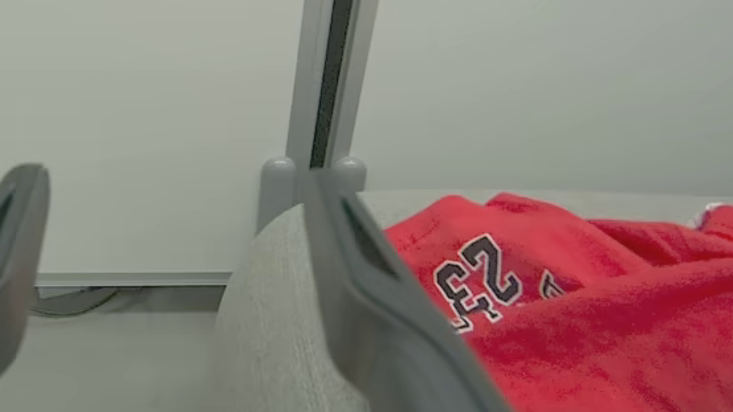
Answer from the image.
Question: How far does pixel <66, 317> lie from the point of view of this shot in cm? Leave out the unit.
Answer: 78.7

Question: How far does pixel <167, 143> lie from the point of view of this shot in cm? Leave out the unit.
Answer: 68.8

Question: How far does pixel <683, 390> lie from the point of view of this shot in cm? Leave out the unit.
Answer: 27.4

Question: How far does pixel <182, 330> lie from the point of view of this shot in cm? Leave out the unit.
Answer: 81.7

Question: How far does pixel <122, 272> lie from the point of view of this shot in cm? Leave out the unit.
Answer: 75.8

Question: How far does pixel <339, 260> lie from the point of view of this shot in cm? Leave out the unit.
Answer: 8.9

